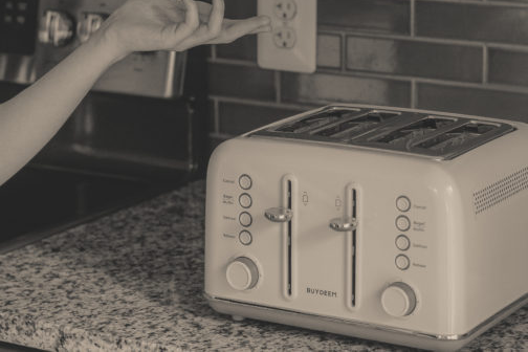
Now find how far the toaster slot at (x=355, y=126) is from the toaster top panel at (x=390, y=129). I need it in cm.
Around 6 cm.
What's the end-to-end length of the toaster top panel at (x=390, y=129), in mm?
I'd guess 264 mm.
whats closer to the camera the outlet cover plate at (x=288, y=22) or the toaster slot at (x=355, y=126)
The toaster slot is the nearer one.
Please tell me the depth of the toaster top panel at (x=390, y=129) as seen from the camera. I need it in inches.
The depth is 71 in.
